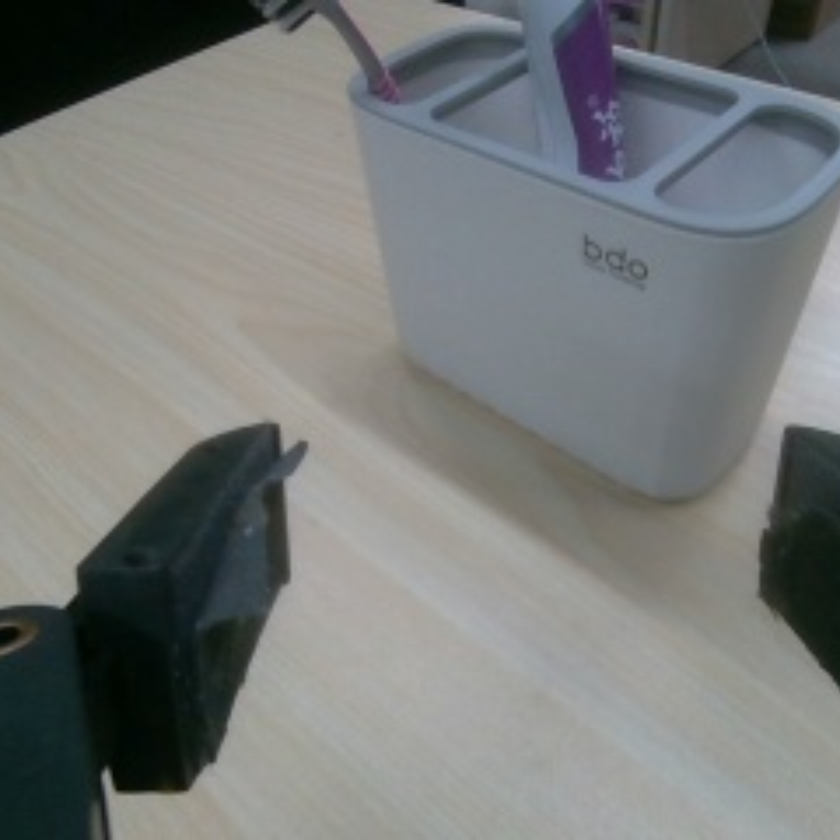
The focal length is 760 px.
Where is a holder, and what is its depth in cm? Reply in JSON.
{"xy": [600, 295], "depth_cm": 20.9}
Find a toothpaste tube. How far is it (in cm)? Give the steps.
Location: (568, 43)
Endpoints: (537, 95), (613, 84)
Size in pixels = √((613 - 537)² + (95 - 84)²) = 77 px
True size ≈ 2.4 cm
Distance from the camera = focal length × true size / size in pixels = 760 × 2.4 / 77 = 23.7 cm
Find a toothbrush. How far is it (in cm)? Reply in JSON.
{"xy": [372, 68], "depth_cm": 22.7}
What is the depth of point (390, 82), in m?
0.23
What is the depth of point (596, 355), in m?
0.23
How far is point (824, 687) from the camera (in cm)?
22.0
